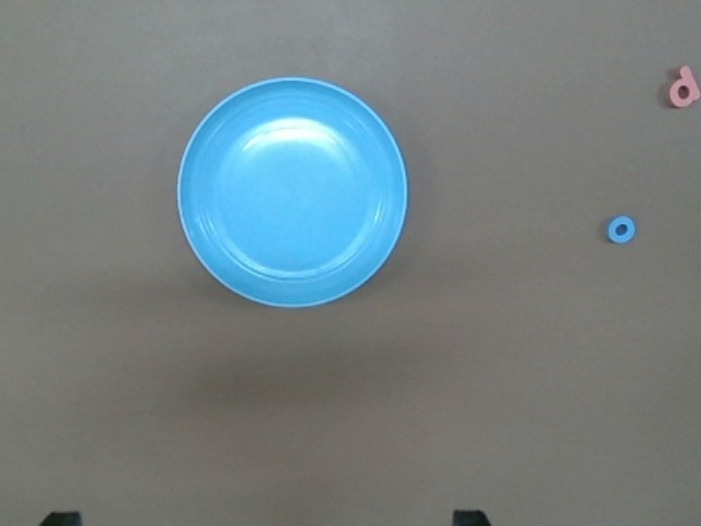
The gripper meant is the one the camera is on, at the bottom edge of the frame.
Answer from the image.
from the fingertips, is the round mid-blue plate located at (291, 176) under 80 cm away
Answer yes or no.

yes

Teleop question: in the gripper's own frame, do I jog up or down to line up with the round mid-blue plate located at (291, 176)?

up

